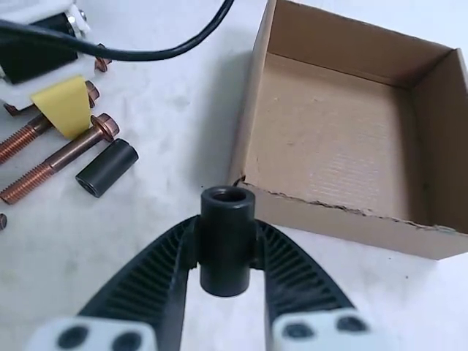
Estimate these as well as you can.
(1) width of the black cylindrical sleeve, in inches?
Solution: 0.9 inches.
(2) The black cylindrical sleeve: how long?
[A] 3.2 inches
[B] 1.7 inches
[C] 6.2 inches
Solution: [B]
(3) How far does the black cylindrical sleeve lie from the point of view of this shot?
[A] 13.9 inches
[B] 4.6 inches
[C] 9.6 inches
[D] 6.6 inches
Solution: [B]
